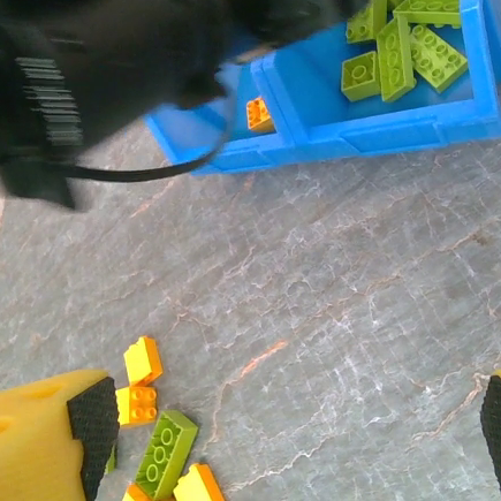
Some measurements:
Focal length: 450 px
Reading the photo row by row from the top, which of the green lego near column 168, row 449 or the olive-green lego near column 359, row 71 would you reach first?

the olive-green lego

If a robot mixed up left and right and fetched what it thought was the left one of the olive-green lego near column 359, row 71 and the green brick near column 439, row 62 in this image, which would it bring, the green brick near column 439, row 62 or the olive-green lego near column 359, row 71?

the green brick

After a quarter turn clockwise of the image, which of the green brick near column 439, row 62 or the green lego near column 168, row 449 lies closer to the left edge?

the green lego

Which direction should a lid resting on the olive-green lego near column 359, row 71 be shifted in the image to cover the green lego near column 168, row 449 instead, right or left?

left

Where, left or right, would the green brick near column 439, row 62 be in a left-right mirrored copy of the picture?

left

